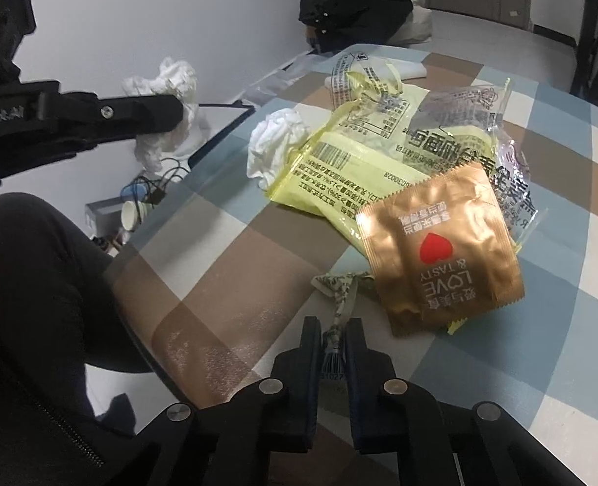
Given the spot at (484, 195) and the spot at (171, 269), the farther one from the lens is the spot at (171, 269).
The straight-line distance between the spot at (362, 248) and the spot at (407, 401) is 0.084 metres.
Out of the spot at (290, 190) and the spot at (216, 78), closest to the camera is the spot at (290, 190).
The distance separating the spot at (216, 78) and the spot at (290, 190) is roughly 0.992 metres.
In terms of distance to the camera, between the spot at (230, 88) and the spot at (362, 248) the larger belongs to the spot at (230, 88).
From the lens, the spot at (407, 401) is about 0.068 metres away.
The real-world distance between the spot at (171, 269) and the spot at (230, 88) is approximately 1.020 metres.
